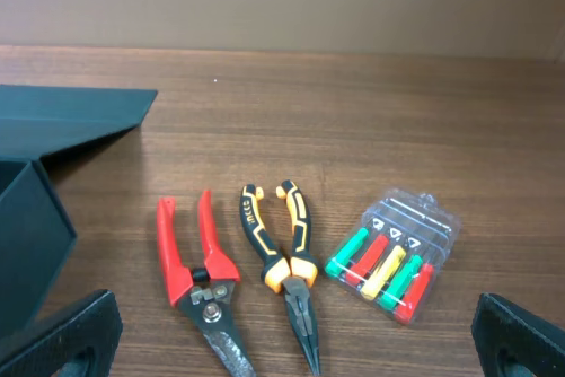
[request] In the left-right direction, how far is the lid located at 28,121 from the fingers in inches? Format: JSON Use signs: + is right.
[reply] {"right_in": -11.9}
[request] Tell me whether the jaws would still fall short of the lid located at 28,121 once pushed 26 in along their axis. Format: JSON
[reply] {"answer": false}
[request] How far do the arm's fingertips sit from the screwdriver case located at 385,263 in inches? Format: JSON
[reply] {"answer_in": 7.8}
